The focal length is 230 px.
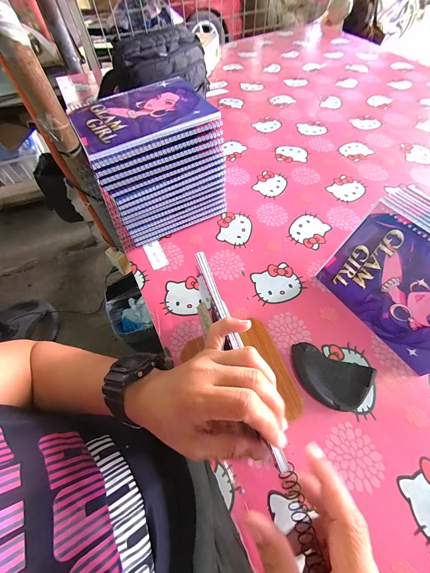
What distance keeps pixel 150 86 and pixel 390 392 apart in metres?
0.600

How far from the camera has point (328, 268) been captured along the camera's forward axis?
0.380 meters

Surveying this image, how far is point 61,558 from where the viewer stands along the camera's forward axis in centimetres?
16.2

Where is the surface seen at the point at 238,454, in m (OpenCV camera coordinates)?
(0.017, 0.121, 0.165)

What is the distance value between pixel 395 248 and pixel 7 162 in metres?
2.219

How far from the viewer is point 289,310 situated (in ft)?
1.228

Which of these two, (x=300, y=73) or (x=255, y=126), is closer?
(x=255, y=126)

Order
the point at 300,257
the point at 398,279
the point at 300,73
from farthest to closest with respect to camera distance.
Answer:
the point at 300,73 → the point at 300,257 → the point at 398,279

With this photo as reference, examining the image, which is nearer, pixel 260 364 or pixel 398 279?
pixel 260 364

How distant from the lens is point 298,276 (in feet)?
1.330

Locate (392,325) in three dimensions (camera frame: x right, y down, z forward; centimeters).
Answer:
(25.4, 5.5, 32.9)

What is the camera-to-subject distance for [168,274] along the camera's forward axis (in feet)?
1.373

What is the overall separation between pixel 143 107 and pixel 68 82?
809 millimetres

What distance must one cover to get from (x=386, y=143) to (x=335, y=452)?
71.8 centimetres

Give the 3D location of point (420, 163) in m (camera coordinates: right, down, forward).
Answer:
(0.493, -0.295, 0.552)

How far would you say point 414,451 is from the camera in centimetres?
27.8

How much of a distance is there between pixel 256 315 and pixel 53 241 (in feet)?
5.599

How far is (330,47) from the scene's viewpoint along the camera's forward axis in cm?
97.4

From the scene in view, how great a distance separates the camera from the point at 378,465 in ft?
0.896

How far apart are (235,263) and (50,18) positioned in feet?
3.948

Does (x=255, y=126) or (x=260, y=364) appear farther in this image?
(x=255, y=126)

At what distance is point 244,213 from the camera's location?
483 mm

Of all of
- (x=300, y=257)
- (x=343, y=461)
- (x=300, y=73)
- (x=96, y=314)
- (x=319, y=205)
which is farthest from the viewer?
(x=96, y=314)
